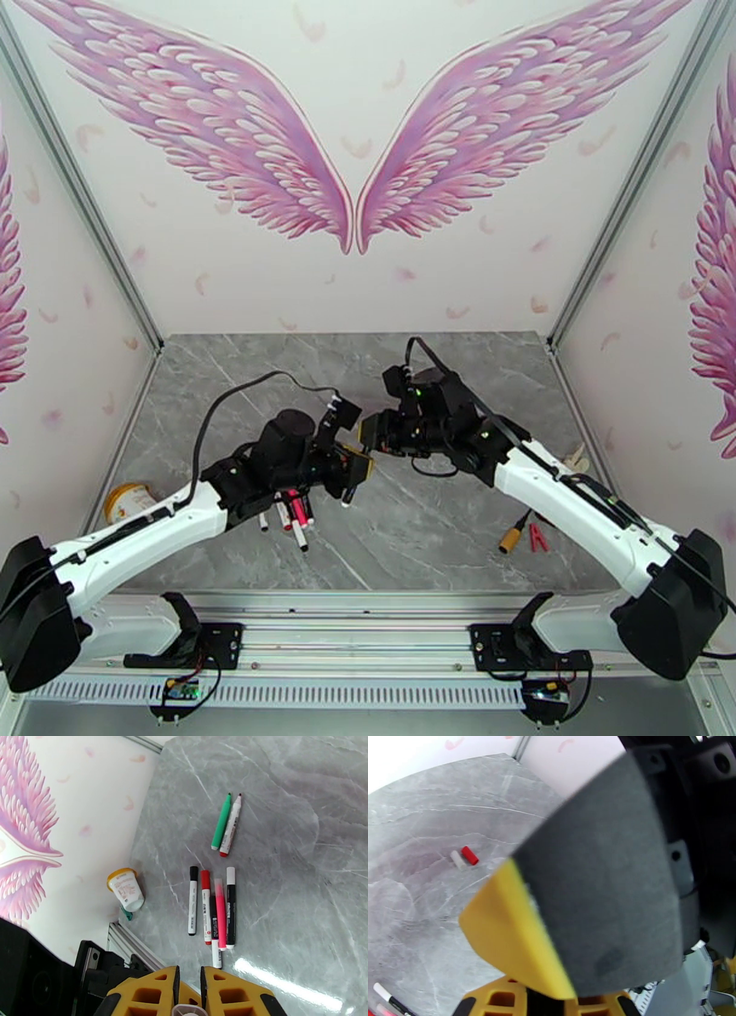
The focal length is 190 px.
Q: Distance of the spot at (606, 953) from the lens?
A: Approximately 3.6 cm.
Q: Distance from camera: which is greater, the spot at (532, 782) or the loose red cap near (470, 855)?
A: The spot at (532, 782).
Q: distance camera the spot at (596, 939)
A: Approximately 3.5 cm.
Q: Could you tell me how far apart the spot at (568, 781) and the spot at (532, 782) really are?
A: Approximately 13.1 cm.
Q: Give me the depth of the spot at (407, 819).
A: Approximately 31.1 cm.
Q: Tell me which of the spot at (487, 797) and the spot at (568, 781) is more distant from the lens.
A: The spot at (568, 781).
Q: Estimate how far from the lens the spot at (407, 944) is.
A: Approximately 21.9 cm.
